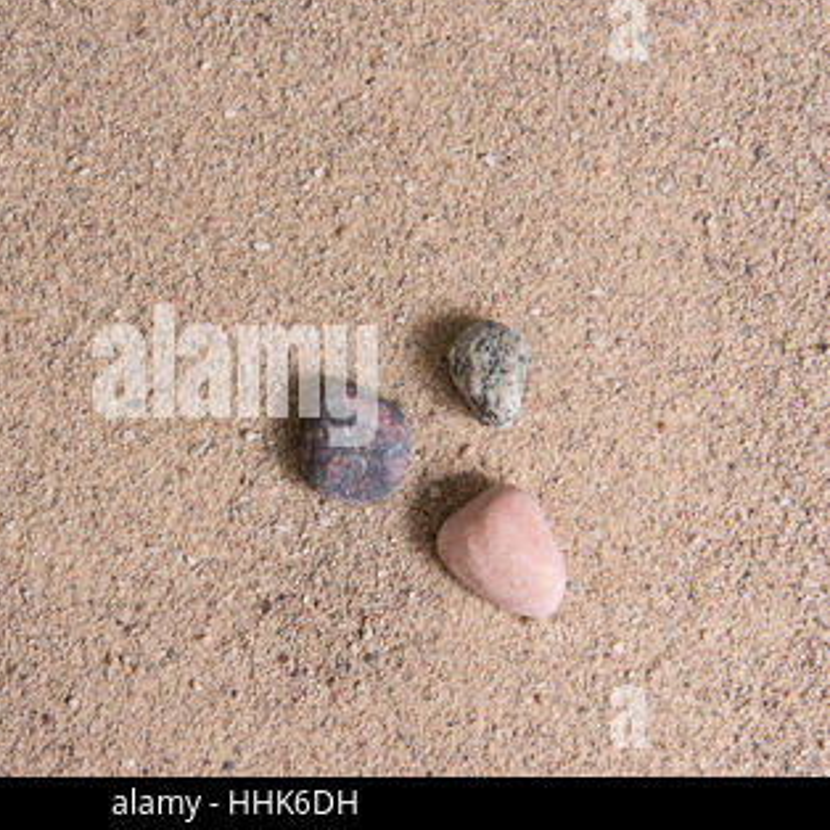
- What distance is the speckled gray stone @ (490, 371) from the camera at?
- It's 34.5 centimeters away.
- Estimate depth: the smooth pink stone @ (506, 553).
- Looks like 34.2 centimeters.
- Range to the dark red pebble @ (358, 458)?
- Close to 34.4 centimeters.
